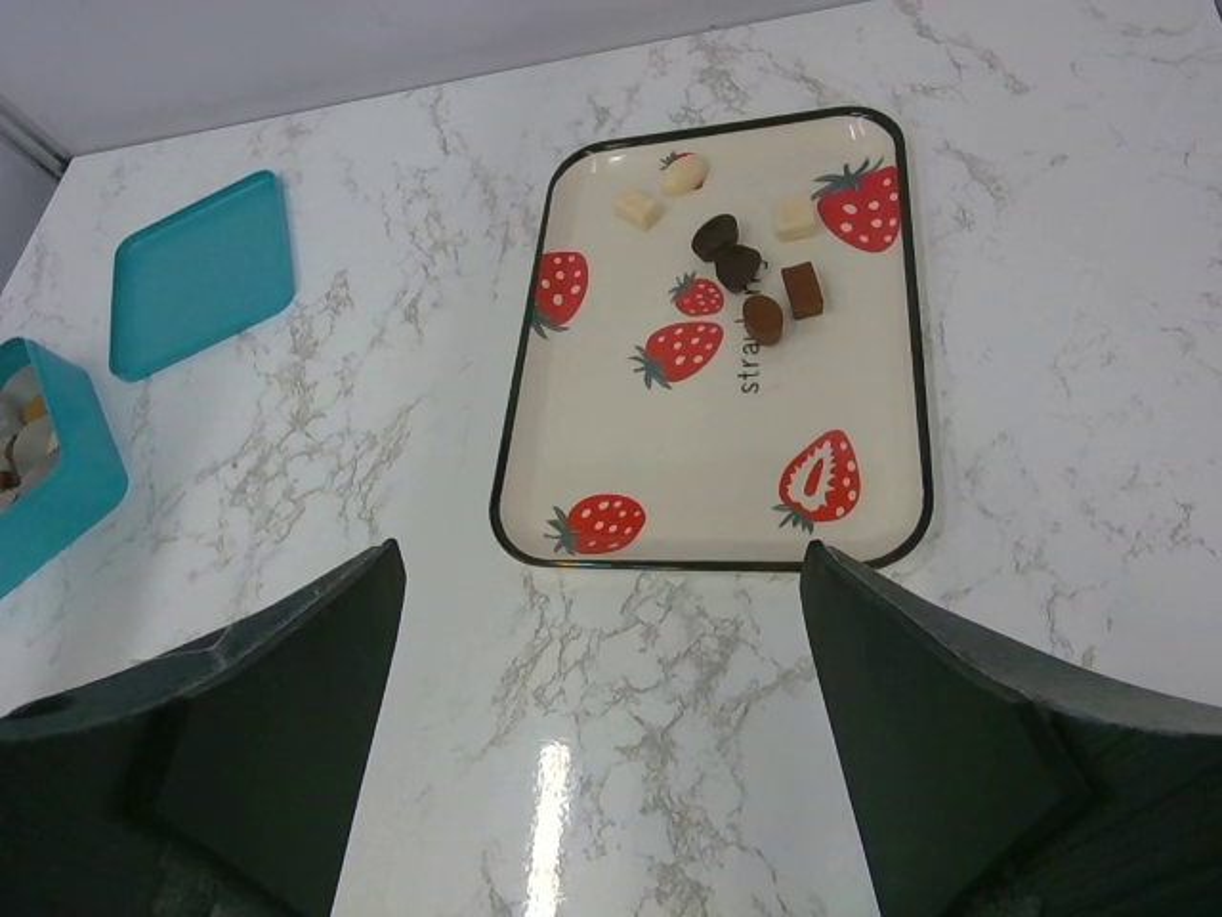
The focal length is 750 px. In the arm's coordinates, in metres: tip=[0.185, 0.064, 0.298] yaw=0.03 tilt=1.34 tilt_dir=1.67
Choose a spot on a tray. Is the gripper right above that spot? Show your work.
Tray: at (787, 444)
Where the gripper would land: (758, 731)
Gap right in the image ≈ 0.033 m
Gap up in the image ≈ 0.166 m
Image right, in the arm's axes = (cos(yaw), sin(yaw)) = (cos(0.03), sin(0.03)) = (1.000, 0.030)
Image up, in the arm's axes = (-sin(yaw), cos(yaw)) = (-0.030, 1.000)
Move = gap right · image right + gap up · image up = 0.033 · (1.000, 0.030) + 0.166 · (-0.030, 1.000) = (0.028, 0.167) m
Target = tip + move = (0.185, 0.064) + (0.028, 0.167) = (0.213, 0.231) m
Length of the move = √(0.028² + 0.167²) = 0.169 m
Lined up (within 0.02 m)? 0.169 ≥ 0.02, so no
